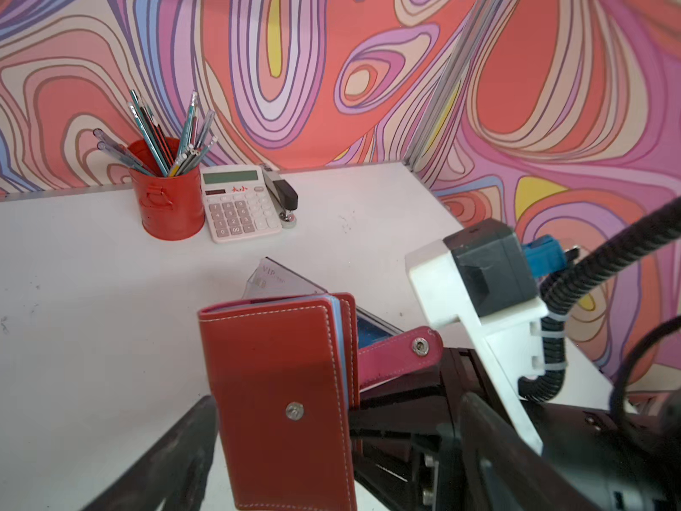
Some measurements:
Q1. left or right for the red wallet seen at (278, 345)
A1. Left

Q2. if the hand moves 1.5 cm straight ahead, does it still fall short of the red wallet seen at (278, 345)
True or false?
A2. True

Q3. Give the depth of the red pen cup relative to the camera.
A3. Roughly 40.3 cm

